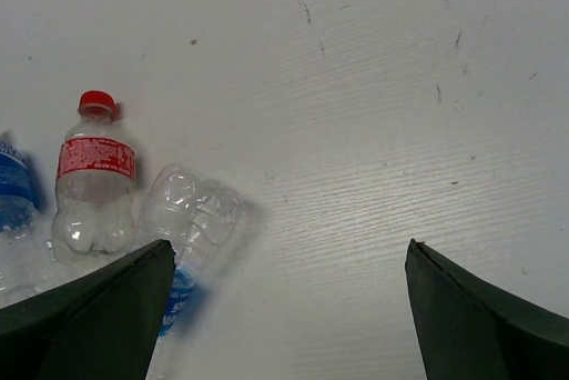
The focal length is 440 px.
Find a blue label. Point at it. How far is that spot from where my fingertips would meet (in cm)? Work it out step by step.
Where the fingertips would meet: at (289, 251), depth ~ 14.9 cm
Blue label: at (182, 285), depth ~ 32.5 cm
Forward = object depth - fingertip depth = 32.5 - 14.9 = 17.6 cm
Right of the fingertips ~ -8.8 cm
Down from the fingertips ~ 4.5 cm
Total distance = sqrt(forward**2 + right**2 + down**2) = sqrt(17.6**2 + (-8.8)**2 + 4.5**2) = 20.2 cm
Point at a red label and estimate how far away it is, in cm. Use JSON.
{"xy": [81, 152], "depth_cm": 35.1}
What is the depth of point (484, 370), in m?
0.086
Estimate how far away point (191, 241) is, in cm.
36.1
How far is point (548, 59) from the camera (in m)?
0.301
